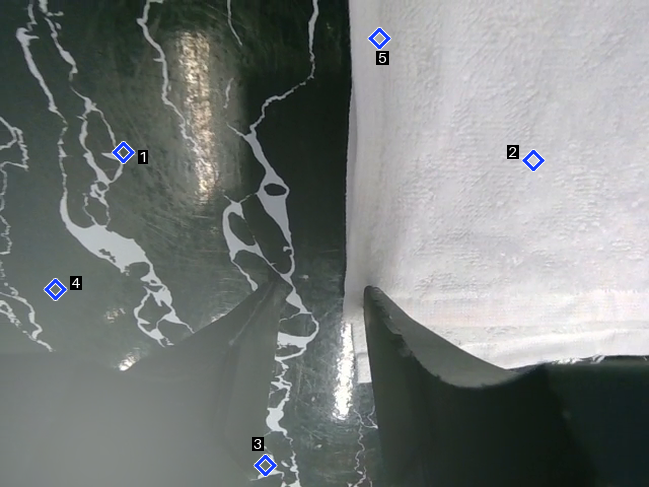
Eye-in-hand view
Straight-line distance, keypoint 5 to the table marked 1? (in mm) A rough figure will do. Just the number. 86
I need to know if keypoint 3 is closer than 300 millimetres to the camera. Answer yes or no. Yes.
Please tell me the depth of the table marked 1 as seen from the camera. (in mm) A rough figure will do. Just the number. 125
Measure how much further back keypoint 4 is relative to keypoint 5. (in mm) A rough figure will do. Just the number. 39
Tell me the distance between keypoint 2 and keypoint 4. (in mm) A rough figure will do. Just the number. 181
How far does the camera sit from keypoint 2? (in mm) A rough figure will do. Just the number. 133
